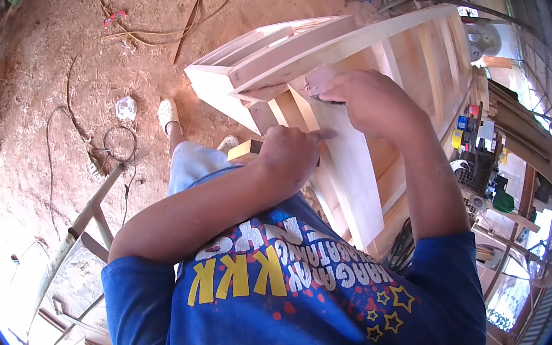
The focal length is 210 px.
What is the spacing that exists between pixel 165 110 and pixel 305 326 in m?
1.174

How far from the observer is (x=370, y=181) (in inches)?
18.75

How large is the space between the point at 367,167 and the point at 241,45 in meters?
0.905

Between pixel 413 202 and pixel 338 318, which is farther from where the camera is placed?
pixel 413 202

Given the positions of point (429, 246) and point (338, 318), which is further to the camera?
point (429, 246)

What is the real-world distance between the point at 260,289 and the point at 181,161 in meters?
0.466

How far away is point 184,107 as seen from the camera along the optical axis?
109.8 centimetres

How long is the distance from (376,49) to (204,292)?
65.3 cm

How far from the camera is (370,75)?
0.229m

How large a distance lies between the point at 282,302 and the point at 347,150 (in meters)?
0.327

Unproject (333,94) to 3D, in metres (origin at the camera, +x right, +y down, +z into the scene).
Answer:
(0.086, -0.114, 0.286)

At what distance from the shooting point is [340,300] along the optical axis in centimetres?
16.1

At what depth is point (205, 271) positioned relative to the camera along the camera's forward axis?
0.194 meters

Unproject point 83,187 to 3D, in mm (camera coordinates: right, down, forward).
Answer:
(-1195, 115, 880)

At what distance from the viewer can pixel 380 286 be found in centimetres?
16.8

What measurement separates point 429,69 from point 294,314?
997mm

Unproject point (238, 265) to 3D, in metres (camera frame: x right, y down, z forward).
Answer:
(-0.039, 0.099, 0.202)

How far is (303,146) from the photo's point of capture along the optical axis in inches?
11.48

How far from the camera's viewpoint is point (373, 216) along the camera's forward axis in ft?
1.730

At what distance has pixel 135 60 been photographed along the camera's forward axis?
0.875m
